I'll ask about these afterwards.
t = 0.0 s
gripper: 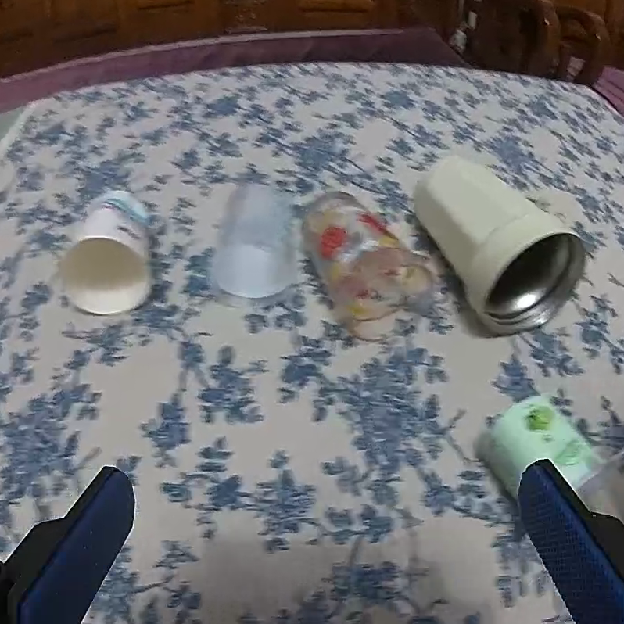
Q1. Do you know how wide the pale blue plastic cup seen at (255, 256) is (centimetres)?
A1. Approximately 5.8 cm

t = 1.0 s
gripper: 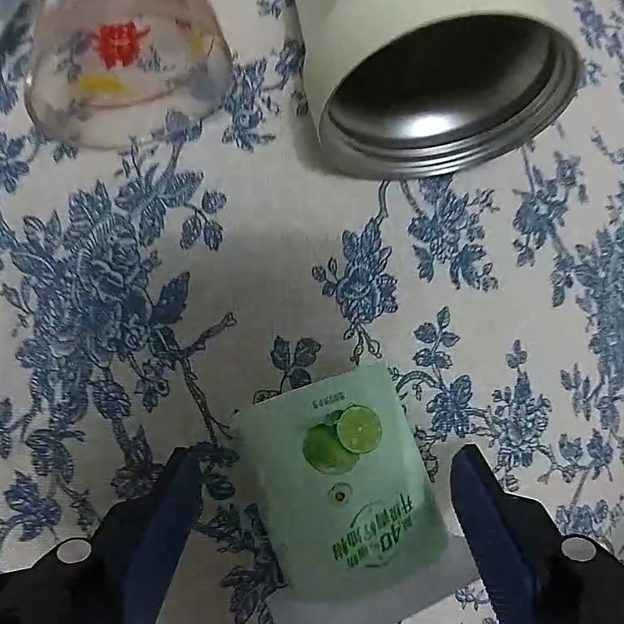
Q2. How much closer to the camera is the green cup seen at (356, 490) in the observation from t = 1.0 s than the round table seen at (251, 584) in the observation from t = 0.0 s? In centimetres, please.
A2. 11.6 cm

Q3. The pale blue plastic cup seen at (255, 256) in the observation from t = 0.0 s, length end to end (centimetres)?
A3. Approximately 8.5 cm

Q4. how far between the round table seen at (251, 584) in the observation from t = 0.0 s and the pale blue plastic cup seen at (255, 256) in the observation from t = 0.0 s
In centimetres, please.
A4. Approximately 20.7 cm

